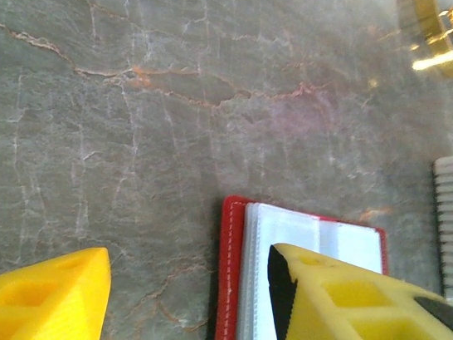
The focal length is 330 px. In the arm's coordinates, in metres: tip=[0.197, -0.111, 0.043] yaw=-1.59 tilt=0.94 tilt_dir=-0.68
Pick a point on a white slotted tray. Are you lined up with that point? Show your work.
White slotted tray: at (445, 215)
Going straight down, the gripper lands at: (125, 253)
Offset right in the picture ~ 0.337 m
Offset up in the picture ~ 0.014 m
Picture right, in the arm's axes = (cos(yaw), sin(yaw)) = (cos(-1.59), sin(-1.59)) = (-0.019, -1.000)
Picture up, in the arm's axes = (-sin(yaw), cos(yaw)) = (1.000, -0.019)
Move = offset right * picture right + offset up * picture up = 0.337 * (-0.019, -1.000) + 0.014 * (1.000, -0.019) = (0.008, -0.337) m
Target = tip + move = (0.197, -0.111) + (0.008, -0.337) = (0.205, -0.448) m
Length of the move = sqrt(0.008**2 + (-0.337)**2) = 0.337 m
Lined up (within 0.02 m)? 0.337 >= 0.02, so no
